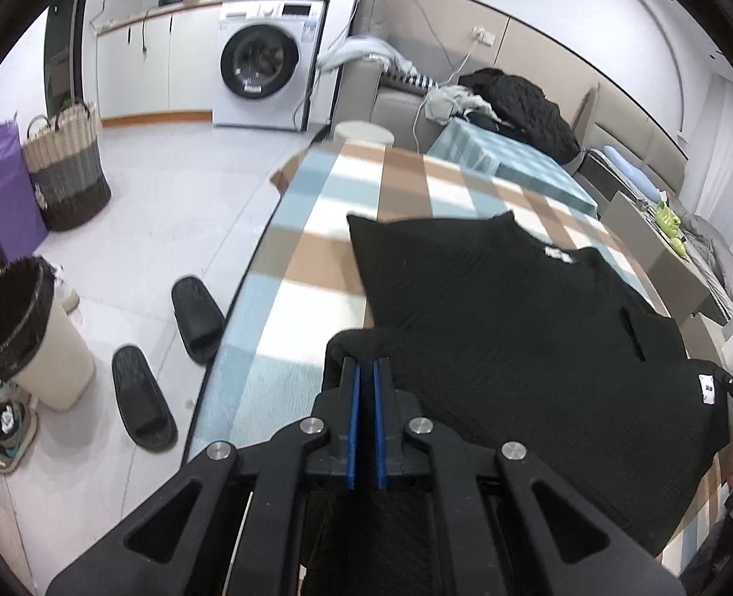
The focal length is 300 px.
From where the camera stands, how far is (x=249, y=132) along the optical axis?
1663 mm

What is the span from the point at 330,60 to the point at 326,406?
1631 millimetres

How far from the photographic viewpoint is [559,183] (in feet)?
3.270

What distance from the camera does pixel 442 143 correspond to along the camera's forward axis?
1.350m

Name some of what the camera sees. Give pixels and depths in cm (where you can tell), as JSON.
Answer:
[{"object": "lined bin", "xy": [24, 325]}, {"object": "smaller white tag", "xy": [557, 255], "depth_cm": 36.9}, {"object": "washing machine", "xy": [262, 66], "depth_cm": 139.8}, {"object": "black knitted garment", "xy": [510, 334], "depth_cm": 23.3}, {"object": "desk", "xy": [326, 217], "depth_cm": 31.1}]

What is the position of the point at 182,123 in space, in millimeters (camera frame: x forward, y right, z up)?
(1672, -1396, 1310)

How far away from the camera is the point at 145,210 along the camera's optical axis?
39.15 inches

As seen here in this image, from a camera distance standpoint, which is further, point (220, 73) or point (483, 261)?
point (220, 73)

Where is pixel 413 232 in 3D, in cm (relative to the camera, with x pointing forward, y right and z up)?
(29.5, 4.7, 6.5)

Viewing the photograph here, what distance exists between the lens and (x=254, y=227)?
1.058 metres

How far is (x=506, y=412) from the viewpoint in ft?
0.573

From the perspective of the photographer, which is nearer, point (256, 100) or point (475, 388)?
point (475, 388)

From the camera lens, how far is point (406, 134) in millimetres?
1466

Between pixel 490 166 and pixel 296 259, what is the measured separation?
0.917m

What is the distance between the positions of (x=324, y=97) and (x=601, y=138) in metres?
2.650

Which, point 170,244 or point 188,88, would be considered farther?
point 188,88

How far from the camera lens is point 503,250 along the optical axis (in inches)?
12.47

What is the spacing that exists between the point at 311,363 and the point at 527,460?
0.159 m
